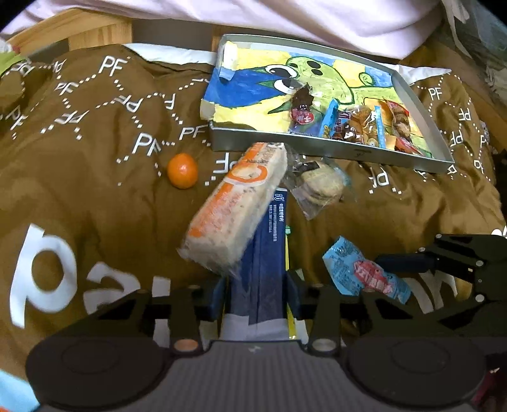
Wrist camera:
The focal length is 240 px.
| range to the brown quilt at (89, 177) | 17 centimeters. |
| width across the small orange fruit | 3 centimeters. |
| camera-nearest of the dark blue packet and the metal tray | The dark blue packet. |
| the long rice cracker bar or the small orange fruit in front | The long rice cracker bar. |
